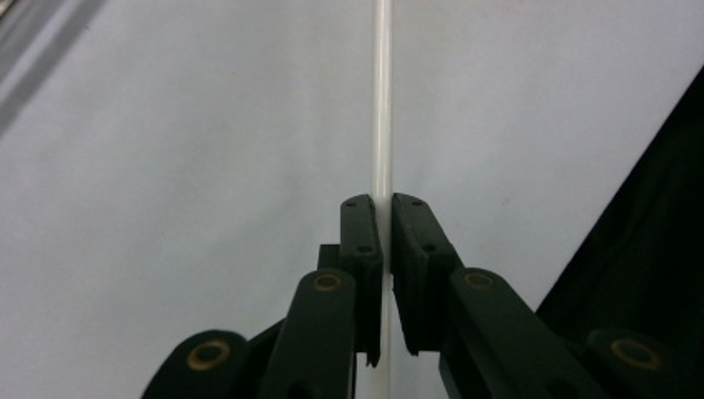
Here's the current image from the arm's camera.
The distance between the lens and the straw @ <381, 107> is 8.7 centimetres.
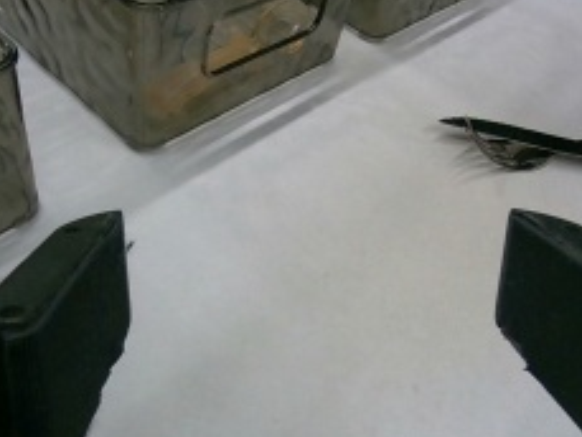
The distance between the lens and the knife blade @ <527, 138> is 31.3 centimetres.
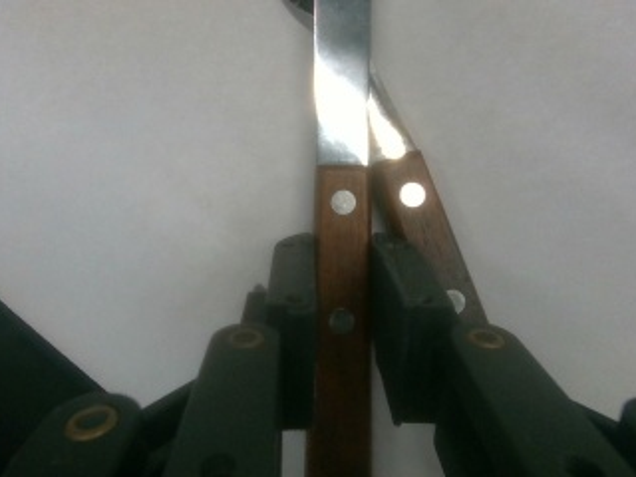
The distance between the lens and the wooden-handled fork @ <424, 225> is 8.8 centimetres.
